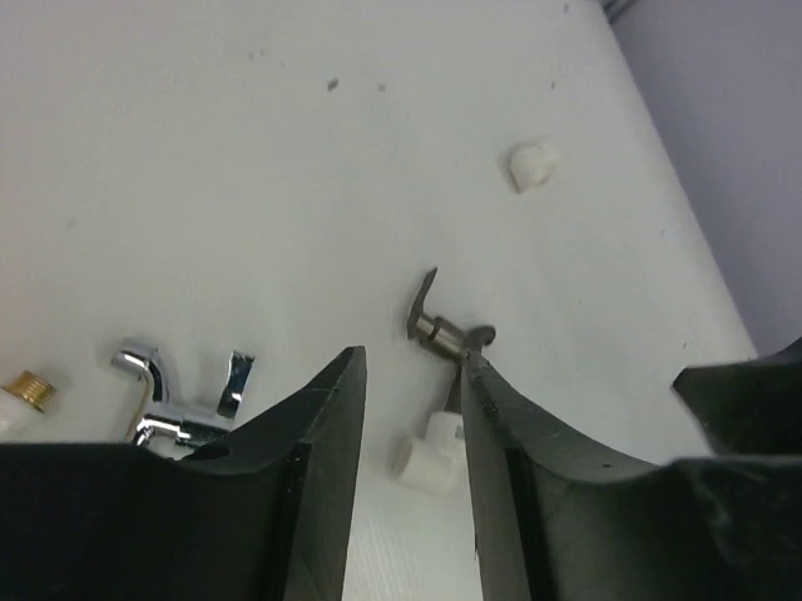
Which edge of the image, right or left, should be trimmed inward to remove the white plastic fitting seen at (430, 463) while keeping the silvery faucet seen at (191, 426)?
Right

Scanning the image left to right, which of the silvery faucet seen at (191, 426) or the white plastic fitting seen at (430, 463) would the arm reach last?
The white plastic fitting

